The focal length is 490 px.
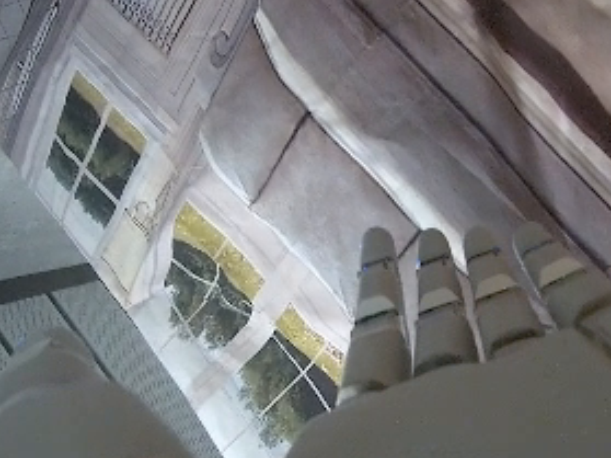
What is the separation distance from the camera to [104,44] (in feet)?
2.814

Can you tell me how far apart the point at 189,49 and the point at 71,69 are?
0.793ft

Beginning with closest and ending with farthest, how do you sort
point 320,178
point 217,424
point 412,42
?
point 412,42 < point 320,178 < point 217,424

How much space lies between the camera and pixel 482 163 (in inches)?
20.50

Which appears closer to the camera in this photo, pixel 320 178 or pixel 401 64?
pixel 401 64

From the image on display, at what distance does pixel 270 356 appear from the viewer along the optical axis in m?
0.782

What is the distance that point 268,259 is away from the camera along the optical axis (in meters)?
0.672

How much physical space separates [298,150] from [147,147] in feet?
1.117

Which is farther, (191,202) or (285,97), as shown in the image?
(191,202)

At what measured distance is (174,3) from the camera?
31.09 inches

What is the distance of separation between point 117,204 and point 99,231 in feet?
0.208

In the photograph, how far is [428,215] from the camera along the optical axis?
1.759 ft

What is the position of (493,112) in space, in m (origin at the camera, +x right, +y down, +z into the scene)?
(0.210, -0.118, 0.520)

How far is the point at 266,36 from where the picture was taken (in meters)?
0.627

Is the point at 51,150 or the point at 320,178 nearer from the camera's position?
the point at 320,178

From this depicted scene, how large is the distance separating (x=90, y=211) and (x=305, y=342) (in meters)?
0.476

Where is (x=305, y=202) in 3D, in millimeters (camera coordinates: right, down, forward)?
(5, -29, 625)

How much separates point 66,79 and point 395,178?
0.633 metres

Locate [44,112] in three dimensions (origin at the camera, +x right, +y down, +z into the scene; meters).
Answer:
(-0.437, -0.182, 0.952)

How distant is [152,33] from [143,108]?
0.104 metres

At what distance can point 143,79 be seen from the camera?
829 mm

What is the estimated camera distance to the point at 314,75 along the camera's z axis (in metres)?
0.587

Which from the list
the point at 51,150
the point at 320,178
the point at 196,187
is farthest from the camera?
the point at 51,150
